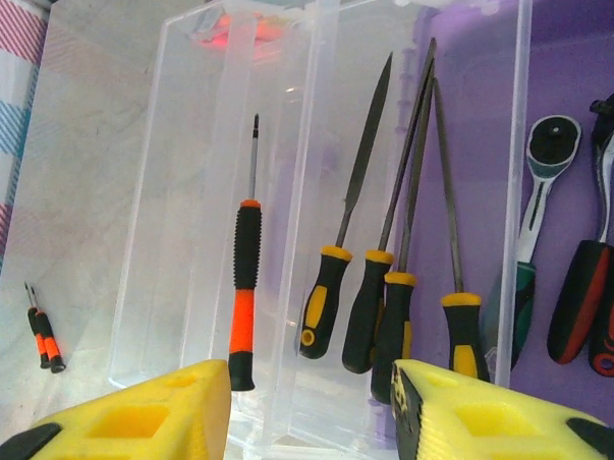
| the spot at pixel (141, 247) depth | 0.245 m. |
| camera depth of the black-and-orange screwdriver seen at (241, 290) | 0.203 m. |
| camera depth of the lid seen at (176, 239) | 0.412 m. |
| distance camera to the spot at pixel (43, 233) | 0.573 m. |
